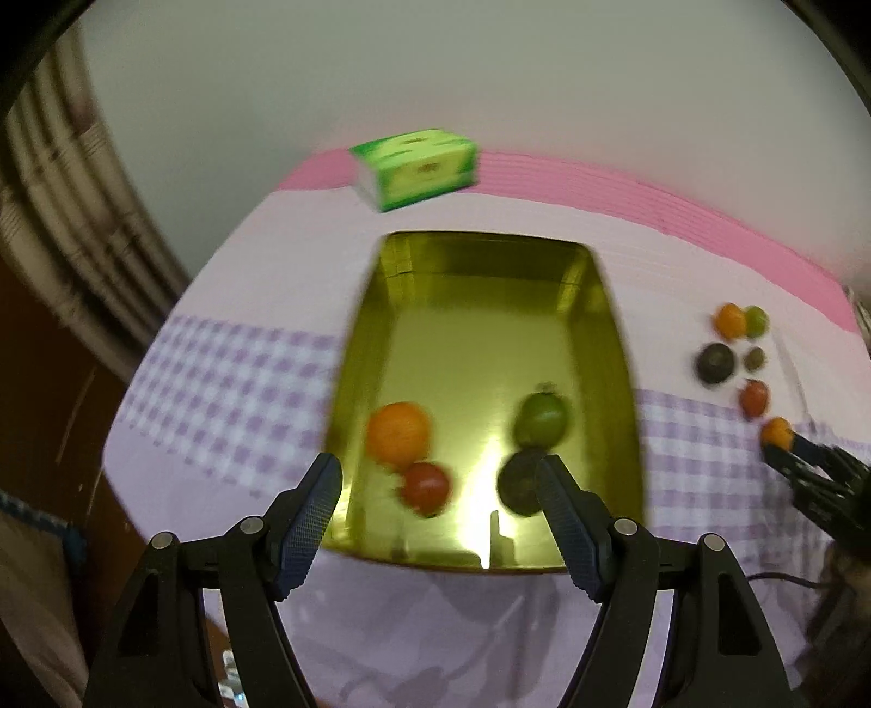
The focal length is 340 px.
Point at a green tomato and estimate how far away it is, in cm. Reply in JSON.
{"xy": [543, 419], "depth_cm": 19.0}
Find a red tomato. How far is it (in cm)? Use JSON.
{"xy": [424, 490], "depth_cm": 17.4}
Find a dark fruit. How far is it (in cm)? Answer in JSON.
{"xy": [515, 482], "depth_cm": 17.6}
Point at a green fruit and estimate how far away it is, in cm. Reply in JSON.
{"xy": [715, 362], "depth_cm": 21.1}
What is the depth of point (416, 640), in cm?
14.7
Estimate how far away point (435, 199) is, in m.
0.368
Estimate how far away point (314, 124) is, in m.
0.440
